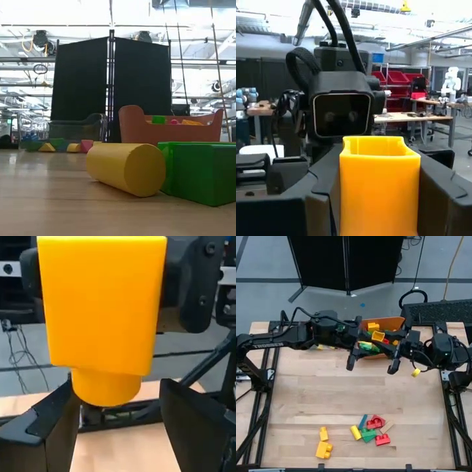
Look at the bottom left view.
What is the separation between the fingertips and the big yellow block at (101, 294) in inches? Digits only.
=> 2.3
